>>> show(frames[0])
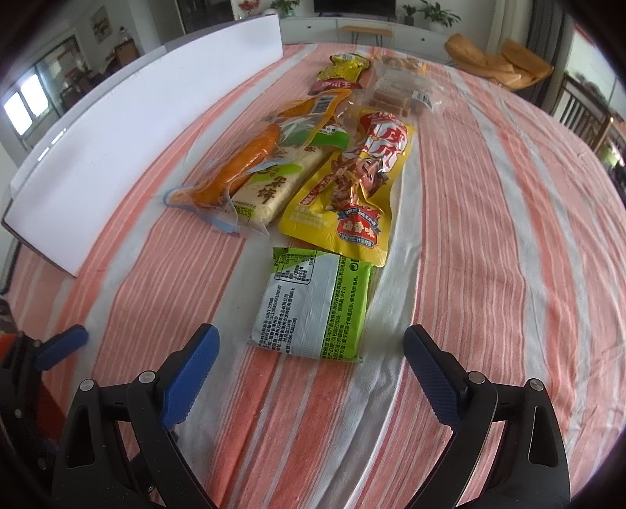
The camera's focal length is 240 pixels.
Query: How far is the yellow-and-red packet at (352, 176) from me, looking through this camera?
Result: Depth: 0.135 m.
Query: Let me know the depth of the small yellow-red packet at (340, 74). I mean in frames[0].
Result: It's roughly 0.245 m from the lens.
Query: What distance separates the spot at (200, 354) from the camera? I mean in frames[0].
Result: Looks like 0.088 m.
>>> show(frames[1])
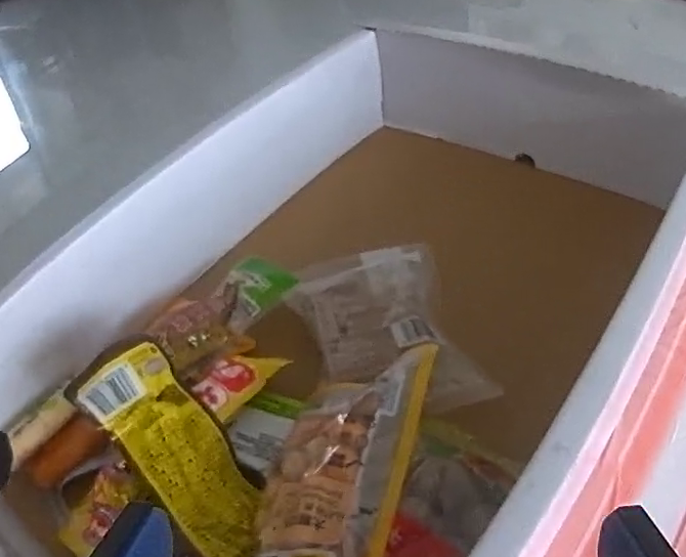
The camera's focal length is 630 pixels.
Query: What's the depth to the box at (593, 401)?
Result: It's roughly 0.224 m from the lens.
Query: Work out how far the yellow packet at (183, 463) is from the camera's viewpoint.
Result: The depth is 0.298 m.
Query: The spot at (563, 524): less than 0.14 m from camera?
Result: No
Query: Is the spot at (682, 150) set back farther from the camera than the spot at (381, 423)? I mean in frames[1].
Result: Yes
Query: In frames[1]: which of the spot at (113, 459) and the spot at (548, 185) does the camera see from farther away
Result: The spot at (548, 185) is the farther one.
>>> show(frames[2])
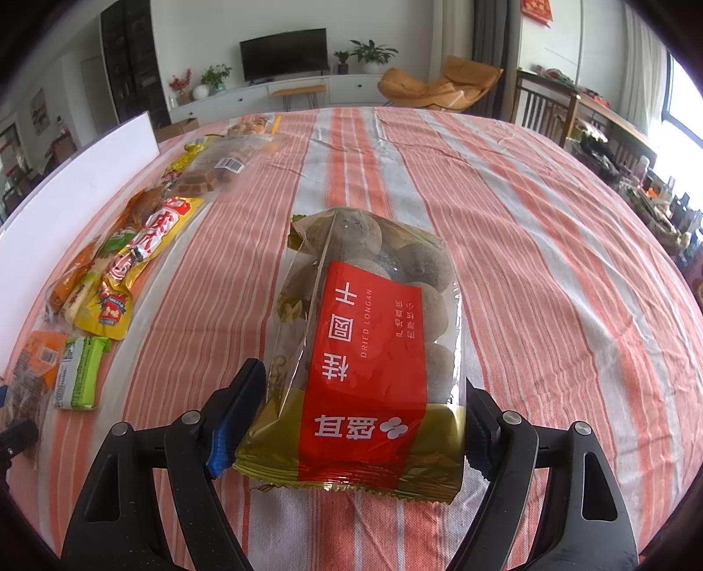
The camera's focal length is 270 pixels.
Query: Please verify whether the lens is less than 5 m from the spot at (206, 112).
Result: Yes
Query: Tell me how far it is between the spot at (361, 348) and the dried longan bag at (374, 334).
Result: My estimate is 0.006 m.
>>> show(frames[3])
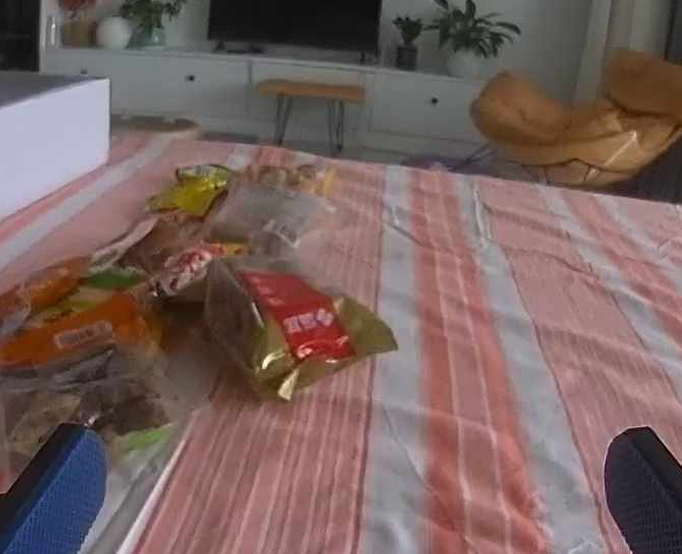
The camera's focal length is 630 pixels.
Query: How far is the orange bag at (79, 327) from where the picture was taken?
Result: About 0.326 m from the camera.
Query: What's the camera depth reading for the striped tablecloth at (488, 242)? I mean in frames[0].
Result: I'd estimate 0.136 m.
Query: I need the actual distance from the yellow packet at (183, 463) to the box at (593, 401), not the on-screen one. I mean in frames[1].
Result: My estimate is 0.195 m.
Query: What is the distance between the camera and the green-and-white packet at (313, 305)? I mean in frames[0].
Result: About 0.113 m.
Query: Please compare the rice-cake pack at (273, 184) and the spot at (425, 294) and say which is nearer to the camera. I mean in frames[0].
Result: the spot at (425, 294)
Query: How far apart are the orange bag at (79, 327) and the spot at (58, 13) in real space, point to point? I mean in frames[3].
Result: About 3.376 m.
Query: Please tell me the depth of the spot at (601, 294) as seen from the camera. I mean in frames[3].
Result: I'd estimate 0.481 m.
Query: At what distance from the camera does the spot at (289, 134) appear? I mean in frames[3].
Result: It's 2.973 m away.
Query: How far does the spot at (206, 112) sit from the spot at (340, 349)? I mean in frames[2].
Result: Somewhere around 3.178 m.
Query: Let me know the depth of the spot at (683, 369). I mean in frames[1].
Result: Approximately 0.338 m.
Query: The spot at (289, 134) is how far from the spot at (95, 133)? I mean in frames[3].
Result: 2.377 m
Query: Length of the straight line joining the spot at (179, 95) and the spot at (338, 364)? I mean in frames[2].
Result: About 3.479 m.
